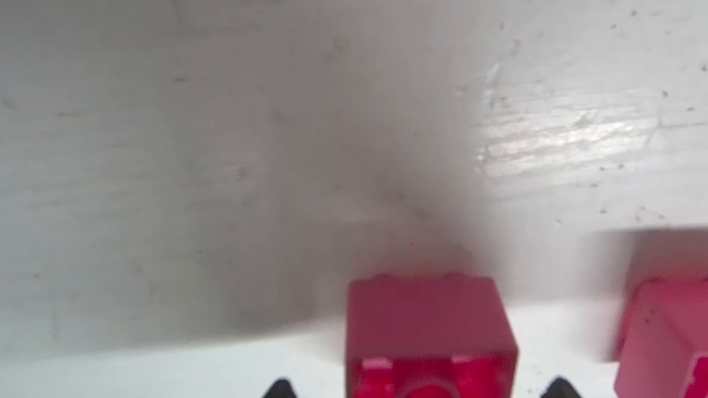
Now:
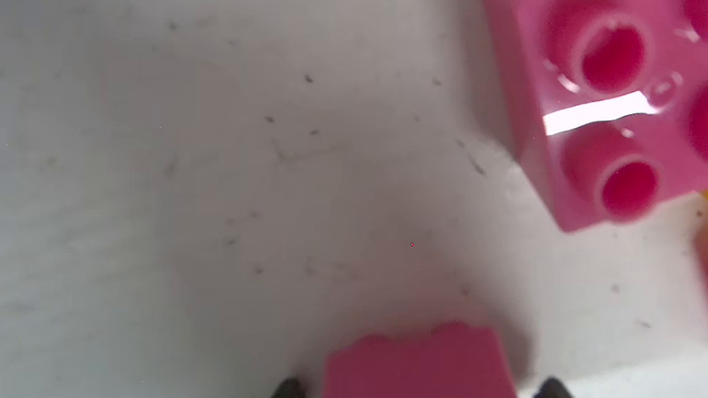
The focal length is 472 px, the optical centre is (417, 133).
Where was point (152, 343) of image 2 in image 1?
[500, 260]
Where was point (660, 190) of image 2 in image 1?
out of view
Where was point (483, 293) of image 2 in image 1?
out of view
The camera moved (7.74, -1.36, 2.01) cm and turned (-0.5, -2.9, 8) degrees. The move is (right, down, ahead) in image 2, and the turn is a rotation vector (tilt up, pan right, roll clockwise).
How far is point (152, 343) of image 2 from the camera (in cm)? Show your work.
Same point in image 1: (500, 260)
Lens distortion: small, but non-square pixels can throw off triangulation
Depth ~ 8.8 cm
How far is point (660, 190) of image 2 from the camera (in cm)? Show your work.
Same point in image 1: out of view, so can't triangulate
Depth ~ 6.0 cm
